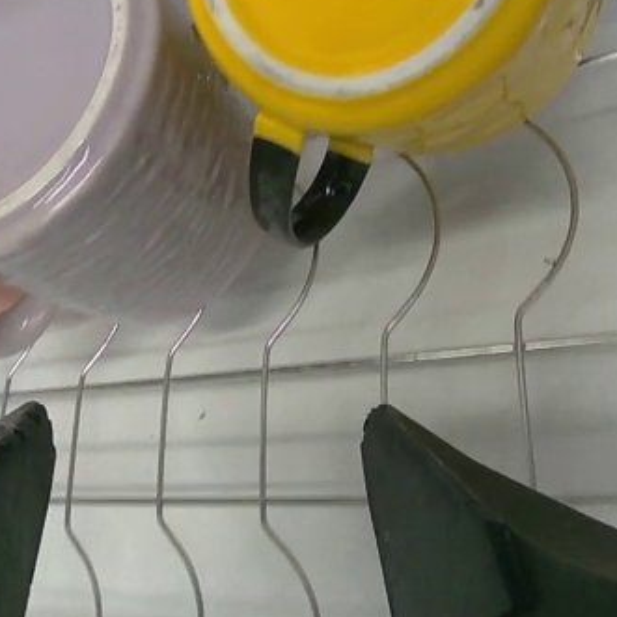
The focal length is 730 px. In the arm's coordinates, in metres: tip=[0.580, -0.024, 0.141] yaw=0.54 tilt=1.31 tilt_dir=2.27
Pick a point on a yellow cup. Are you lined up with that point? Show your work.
Yellow cup: pixel (409, 17)
Spot straight below the gripper: (388, 500)
Gap right in the image ≈ 0.053 m
Gap up in the image ≈ 0.071 m
Image right, in the arm's axes = (cos(yaw), sin(yaw)) = (cos(0.54), sin(0.54)) = (0.858, 0.514)
Image up, in the arm's axes = (-sin(yaw), cos(yaw)) = (-0.514, 0.858)
Move = gap right × image right + gap up × image up = 0.053 × (0.858, 0.514) + 0.071 × (-0.514, 0.858) = (0.009, 0.088) m
Target = tip + move = (0.580, -0.024) + (0.009, 0.088) = (0.589, 0.064) m
Length of the move = √(0.009² + 0.088²) = 0.088 m
Lined up (within 0.02 m)? 0.088 ≥ 0.02, so no
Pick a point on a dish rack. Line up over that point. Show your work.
Dish rack: pixel (575, 293)
Spot straight below the gripper: (388, 500)
Gap right in the image ≈ 0.068 m
Gap up in the image ≈ 0.059 m
Image right, in the arm's axes = (cos(yaw), sin(yaw)) = (cos(0.54), sin(0.54)) = (0.858, 0.514)
Image up, in the arm's axes = (-sin(yaw), cos(yaw)) = (-0.514, 0.858)
Move = gap right × image right + gap up × image up = 0.068 × (0.858, 0.514) + 0.059 × (-0.514, 0.858) = (0.028, 0.086) m
Target = tip + move = (0.580, -0.024) + (0.028, 0.086) = (0.608, 0.062) m
Length of the move = √(0.028² + 0.086²) = 0.090 m
Already lined up (within 0.02 m)? 0.090 ≥ 0.02, so no
